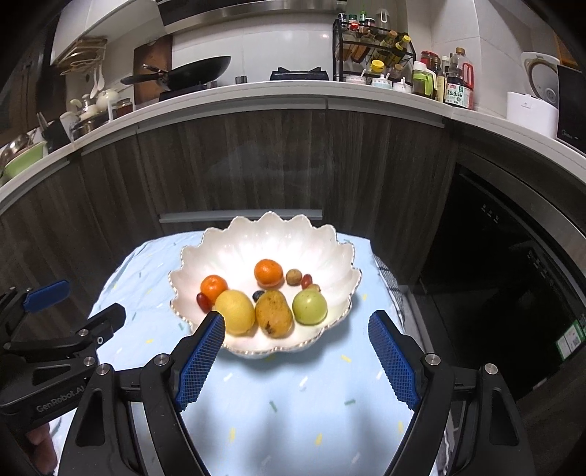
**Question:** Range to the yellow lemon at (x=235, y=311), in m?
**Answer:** 0.276 metres

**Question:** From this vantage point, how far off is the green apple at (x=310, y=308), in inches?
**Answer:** 11.5 inches

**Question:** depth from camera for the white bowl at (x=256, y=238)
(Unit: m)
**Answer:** 0.430 metres

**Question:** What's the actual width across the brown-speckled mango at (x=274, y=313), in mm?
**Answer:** 48 millimetres

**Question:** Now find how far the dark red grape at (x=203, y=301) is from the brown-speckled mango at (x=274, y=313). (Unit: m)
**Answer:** 0.109 metres

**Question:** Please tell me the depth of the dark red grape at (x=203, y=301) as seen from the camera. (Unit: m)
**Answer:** 0.307 metres

